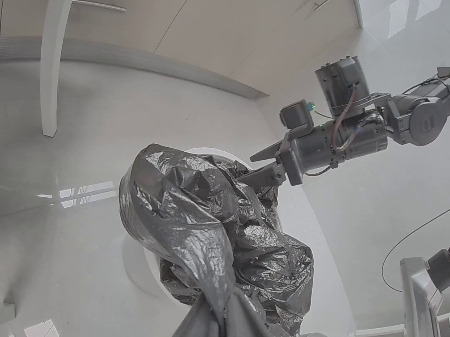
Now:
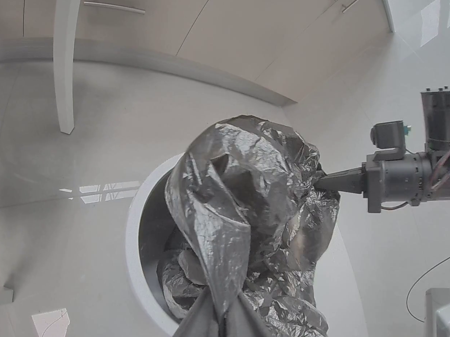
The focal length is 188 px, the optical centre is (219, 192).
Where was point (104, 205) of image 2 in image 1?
[97, 206]
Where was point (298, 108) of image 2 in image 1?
[270, 100]
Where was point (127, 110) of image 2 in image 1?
[108, 109]
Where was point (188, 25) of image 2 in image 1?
[168, 23]
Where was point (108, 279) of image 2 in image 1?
[108, 279]
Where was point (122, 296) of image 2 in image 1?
[124, 294]
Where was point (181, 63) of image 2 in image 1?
[158, 60]
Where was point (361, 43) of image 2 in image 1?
[331, 39]
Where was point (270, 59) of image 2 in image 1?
[244, 55]
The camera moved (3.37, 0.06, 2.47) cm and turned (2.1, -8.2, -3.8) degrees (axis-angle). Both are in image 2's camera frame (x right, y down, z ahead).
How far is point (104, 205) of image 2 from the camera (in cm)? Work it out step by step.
Match in image 1: (97, 206)
Lens distortion: too large to triangulate
Estimated depth ≈ 35.5 cm
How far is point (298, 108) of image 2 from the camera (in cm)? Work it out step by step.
Match in image 1: (270, 100)
Lens distortion: too large to triangulate
Estimated depth ≈ 101.4 cm
